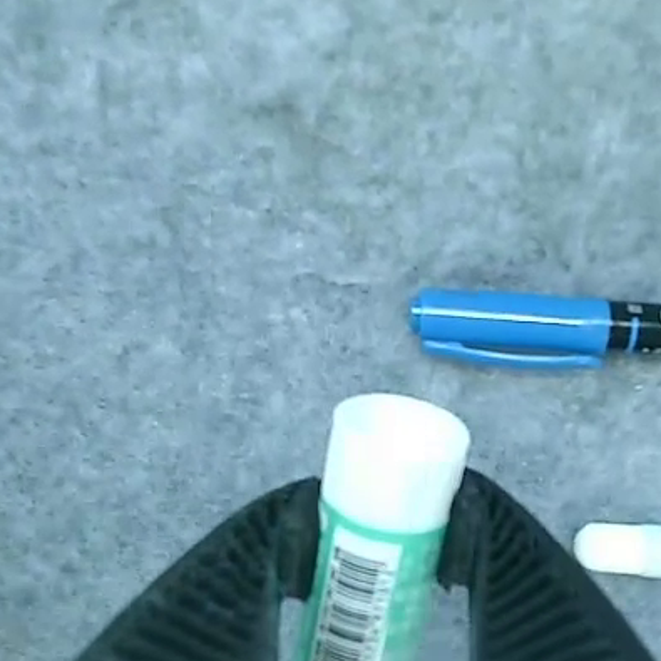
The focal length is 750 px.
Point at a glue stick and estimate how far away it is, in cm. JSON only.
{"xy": [394, 442], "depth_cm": 11.8}
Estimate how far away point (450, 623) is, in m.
0.19
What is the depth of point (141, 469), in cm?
17.9
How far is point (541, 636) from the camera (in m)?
0.09
